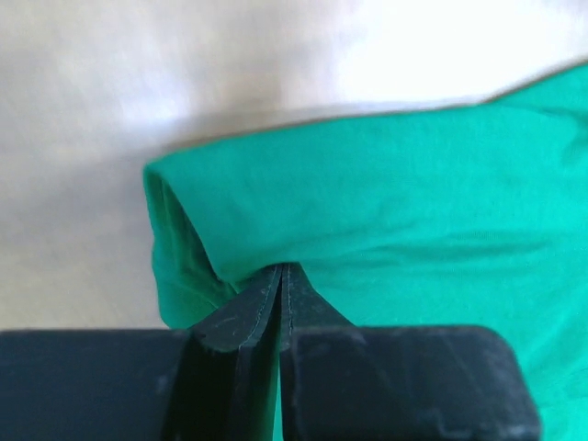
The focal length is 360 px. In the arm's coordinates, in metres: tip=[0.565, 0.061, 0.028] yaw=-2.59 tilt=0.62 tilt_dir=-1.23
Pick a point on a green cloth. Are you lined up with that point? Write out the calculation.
Green cloth: at (413, 202)
Where the gripper would land if lowered straight down: (280, 259)
Offset right in the picture ~ 0.056 m
Offset up in the picture ~ 0.024 m
Picture right, in the arm's axes = (cos(yaw), sin(yaw)) = (cos(-2.59), sin(-2.59)) = (-0.852, -0.524)
Picture up, in the arm's axes = (-sin(yaw), cos(yaw)) = (0.524, -0.852)
Move = offset right * picture right + offset up * picture up = 0.056 * (-0.852, -0.524) + 0.024 * (0.524, -0.852) = (-0.035, -0.050) m
Goal = tip + move = (0.565, 0.061) + (-0.035, -0.050) = (0.530, 0.011) m
Distance to move = sqrt((-0.035)**2 + (-0.050)**2) = 0.061 m
Lined up (within 0.02 m)? 0.061 >= 0.02, so no
